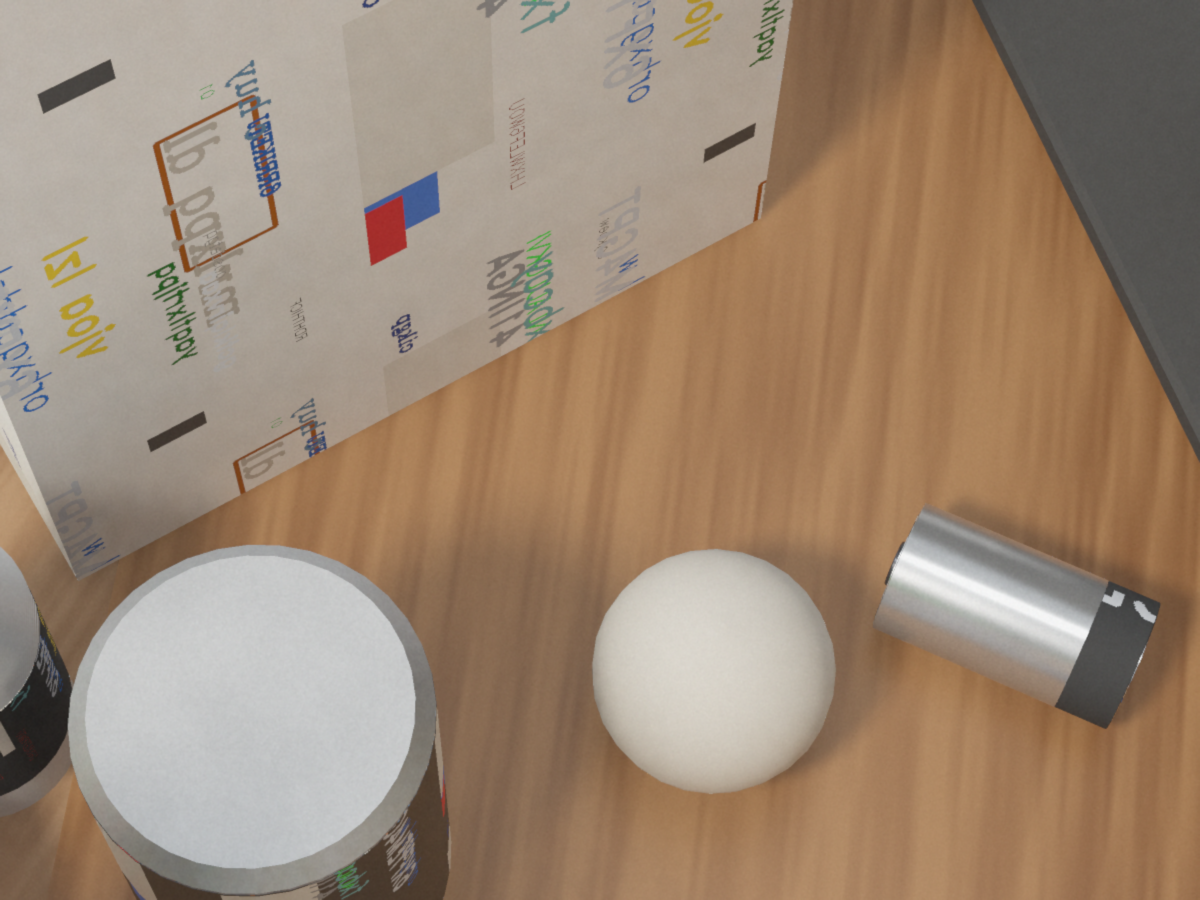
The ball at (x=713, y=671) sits 24.3 inches from the camera.
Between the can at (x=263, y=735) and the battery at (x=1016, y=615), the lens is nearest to the can.
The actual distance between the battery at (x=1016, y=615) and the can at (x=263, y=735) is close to 7.6 inches.
